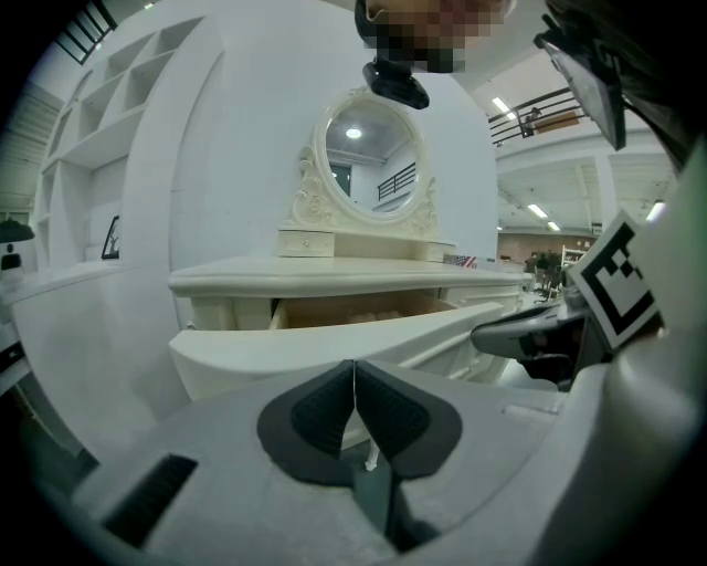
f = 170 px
Q: So how far away from us is the spot at pixel (362, 291) in this picture?
A: 23.0 centimetres
Q: How far back from the lens is the spot at pixel (309, 230)?
A: 47.6 centimetres
Q: camera to the spot at pixel (400, 326) distance pls
A: 14.6 centimetres
